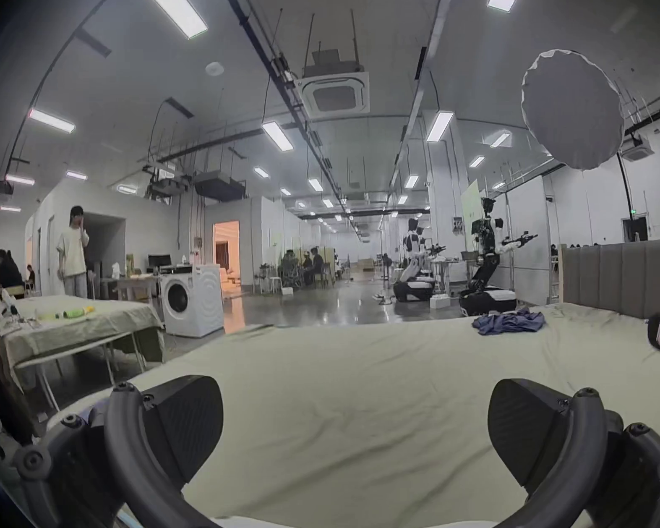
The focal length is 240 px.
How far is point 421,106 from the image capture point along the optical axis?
561.4 cm

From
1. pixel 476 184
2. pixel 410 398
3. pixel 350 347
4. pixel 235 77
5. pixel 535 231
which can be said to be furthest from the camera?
pixel 235 77

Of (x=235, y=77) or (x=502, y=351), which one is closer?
(x=502, y=351)

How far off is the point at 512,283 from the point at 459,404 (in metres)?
3.763

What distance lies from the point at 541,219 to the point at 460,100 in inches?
200.19

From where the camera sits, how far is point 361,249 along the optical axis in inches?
320.86

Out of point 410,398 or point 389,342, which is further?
point 389,342

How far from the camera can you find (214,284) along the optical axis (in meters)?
2.838

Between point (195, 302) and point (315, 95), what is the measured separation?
3.254m

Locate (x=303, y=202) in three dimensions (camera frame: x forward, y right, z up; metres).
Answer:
(8.632, -0.986, 2.250)

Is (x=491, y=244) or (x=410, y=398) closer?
(x=410, y=398)

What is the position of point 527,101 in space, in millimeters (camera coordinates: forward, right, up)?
(1026, 1368, 1188)

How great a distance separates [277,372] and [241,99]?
689.9 centimetres

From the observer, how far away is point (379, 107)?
19.039 ft

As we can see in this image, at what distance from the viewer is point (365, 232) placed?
8.218 meters

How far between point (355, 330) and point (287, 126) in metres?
4.763

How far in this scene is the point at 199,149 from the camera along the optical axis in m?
4.902

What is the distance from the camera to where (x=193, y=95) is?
4643 mm

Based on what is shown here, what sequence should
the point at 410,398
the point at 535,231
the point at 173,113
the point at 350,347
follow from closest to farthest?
the point at 410,398 < the point at 350,347 < the point at 535,231 < the point at 173,113

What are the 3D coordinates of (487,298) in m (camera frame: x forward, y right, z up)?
(2.340, 1.819, -0.408)

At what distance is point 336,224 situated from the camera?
8.390m

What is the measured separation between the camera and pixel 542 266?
7.438 feet

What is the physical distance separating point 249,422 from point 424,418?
0.356m
